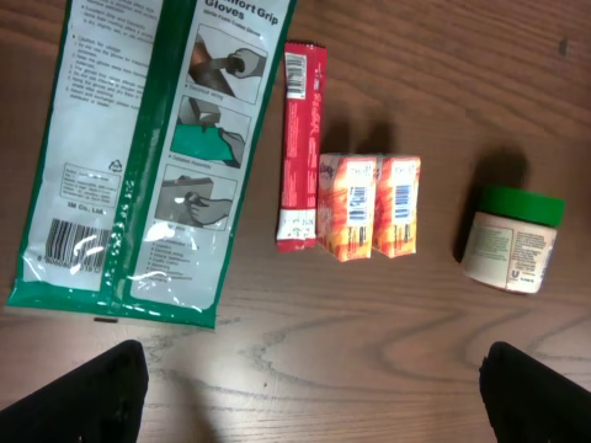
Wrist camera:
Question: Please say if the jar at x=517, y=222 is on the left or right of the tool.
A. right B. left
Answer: A

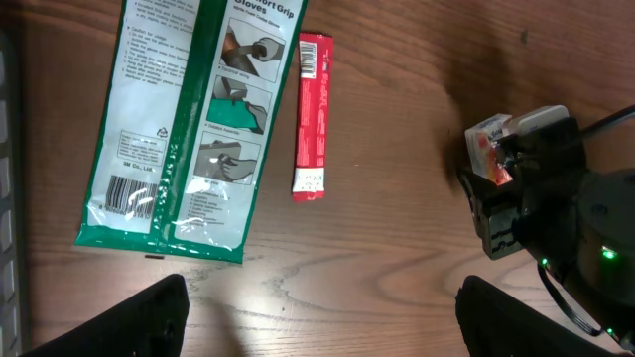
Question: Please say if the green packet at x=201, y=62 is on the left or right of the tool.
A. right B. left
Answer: B

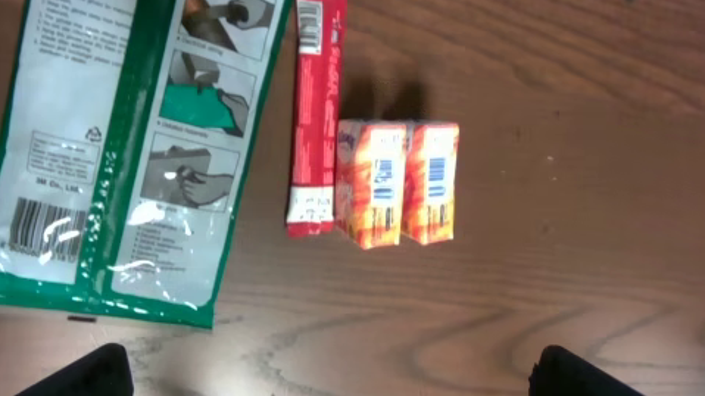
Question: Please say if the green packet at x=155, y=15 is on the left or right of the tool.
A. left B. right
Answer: A

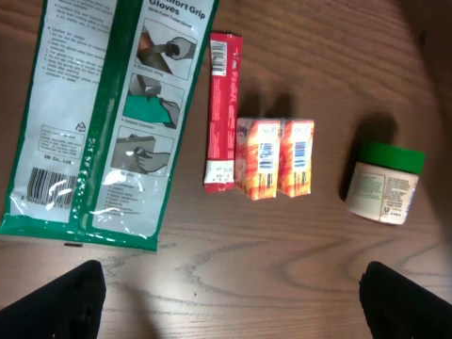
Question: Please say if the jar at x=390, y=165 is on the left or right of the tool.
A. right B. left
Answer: A

